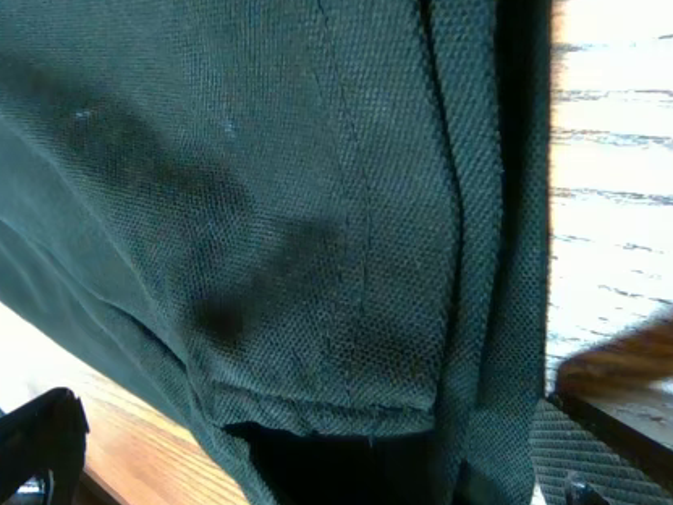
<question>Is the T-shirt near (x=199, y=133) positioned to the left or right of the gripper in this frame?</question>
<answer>Left.</answer>
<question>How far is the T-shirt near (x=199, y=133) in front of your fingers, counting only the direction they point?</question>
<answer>3.3 cm.</answer>
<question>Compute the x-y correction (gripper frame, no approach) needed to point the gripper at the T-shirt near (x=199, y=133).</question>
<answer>2.2 cm to the left, 4.4 cm up.</answer>
